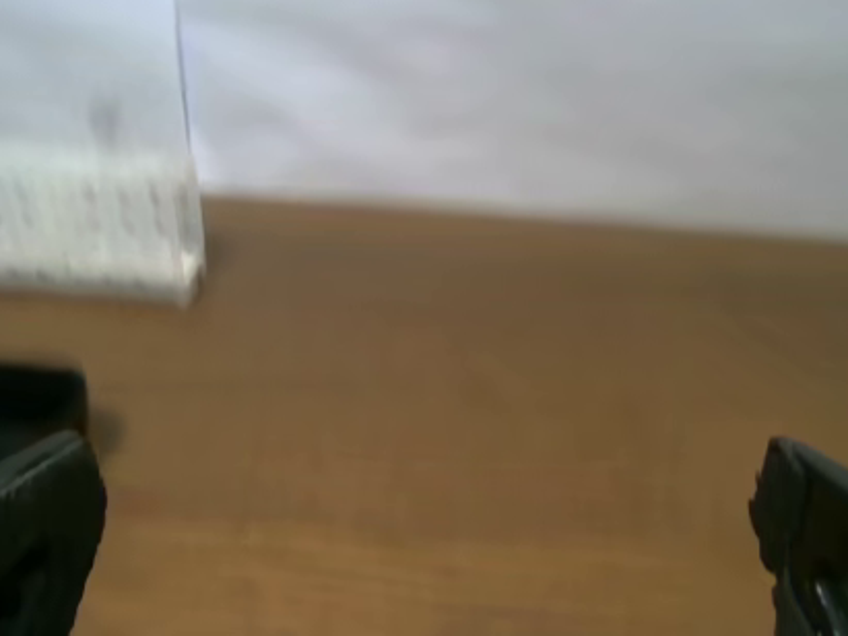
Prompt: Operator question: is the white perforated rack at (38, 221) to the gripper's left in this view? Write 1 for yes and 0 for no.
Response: 1

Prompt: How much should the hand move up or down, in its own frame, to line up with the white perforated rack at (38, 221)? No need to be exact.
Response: Down: 11 cm.

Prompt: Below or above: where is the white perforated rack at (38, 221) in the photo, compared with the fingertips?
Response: Above.

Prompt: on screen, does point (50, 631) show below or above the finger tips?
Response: Below.

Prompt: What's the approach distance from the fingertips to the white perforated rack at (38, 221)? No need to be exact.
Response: 34 cm.

